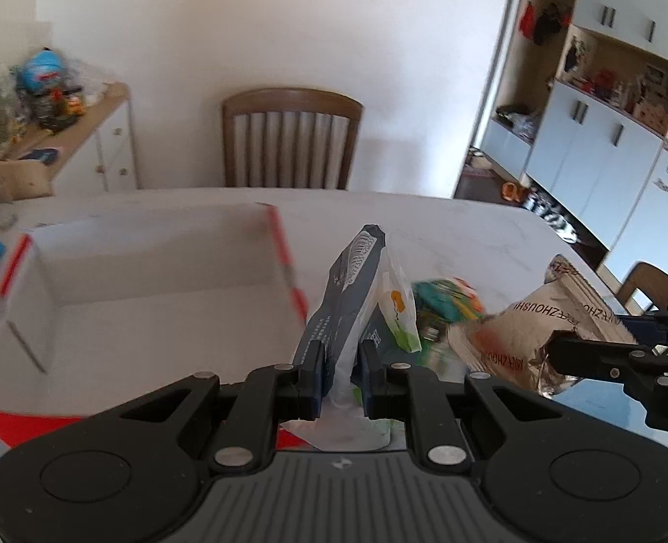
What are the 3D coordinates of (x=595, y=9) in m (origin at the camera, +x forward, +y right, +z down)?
(1.423, 1.700, -1.692)

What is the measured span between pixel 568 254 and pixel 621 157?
5.681ft

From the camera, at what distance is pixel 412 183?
1.443 metres

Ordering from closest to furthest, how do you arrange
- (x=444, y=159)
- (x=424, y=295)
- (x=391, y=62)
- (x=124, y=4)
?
(x=424, y=295) < (x=124, y=4) < (x=391, y=62) < (x=444, y=159)

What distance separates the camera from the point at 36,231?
0.284 m

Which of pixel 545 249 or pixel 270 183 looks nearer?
pixel 545 249

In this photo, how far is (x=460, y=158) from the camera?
1.415m

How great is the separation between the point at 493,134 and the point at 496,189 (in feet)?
1.877

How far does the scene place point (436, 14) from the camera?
0.980 m

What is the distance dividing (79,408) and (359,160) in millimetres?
1238

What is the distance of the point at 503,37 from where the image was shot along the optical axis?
2.287 metres

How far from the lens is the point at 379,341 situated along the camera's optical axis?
0.455ft

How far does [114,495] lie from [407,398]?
0.072 meters

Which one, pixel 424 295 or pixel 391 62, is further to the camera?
pixel 391 62

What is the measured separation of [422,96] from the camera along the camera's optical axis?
119.5 cm

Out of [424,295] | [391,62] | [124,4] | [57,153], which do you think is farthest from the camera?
[391,62]

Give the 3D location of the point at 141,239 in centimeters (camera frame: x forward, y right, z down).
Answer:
(33.9, -19.9, -3.2)

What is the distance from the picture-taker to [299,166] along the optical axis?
1.206 meters

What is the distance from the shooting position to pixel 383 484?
53 mm

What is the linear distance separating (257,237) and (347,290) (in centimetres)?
24.6

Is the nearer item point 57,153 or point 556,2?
point 57,153

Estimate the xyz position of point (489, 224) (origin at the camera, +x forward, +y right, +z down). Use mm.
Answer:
(615, 281, -83)

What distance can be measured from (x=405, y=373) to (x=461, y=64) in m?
1.369
